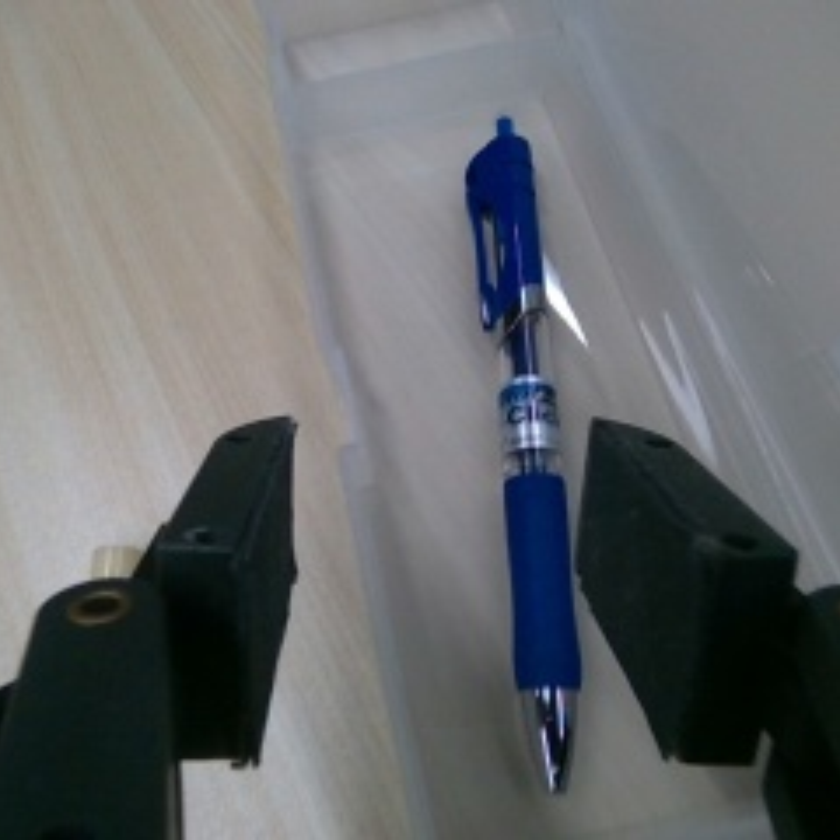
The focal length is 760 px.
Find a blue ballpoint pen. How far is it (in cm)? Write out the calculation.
Pixel: (502, 169)
Opposite edges: (495, 139), (562, 790)
Apparent span = √((562 − 495)² + (790 − 139)²) = 654 px
Actual span ≈ 13.8 cm
Depth = focal length × actual span / apparent span = 760 × 13.8 / 654 = 16.0 cm
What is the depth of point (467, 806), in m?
0.132
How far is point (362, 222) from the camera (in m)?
0.188
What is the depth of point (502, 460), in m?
0.150
